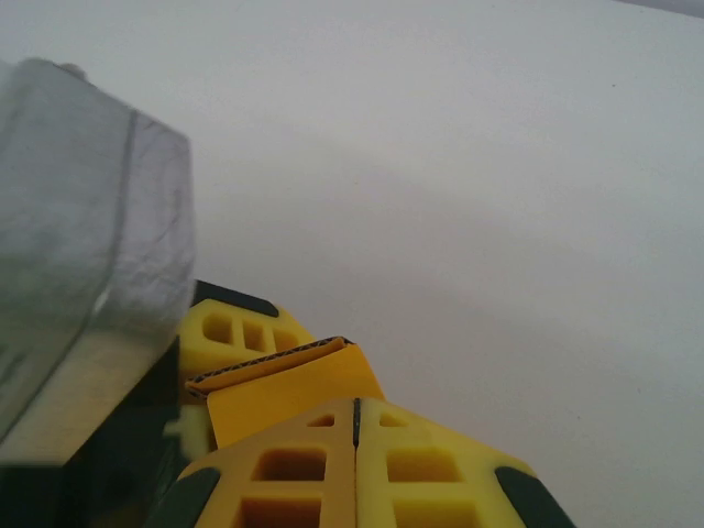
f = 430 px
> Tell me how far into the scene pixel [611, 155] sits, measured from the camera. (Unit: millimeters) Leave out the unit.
267
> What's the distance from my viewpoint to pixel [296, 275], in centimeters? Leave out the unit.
24.1
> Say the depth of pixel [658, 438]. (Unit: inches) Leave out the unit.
7.1
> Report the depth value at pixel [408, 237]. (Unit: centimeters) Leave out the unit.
24.8
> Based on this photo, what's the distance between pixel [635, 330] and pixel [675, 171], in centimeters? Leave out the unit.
11.6
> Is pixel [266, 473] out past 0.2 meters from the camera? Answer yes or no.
No.
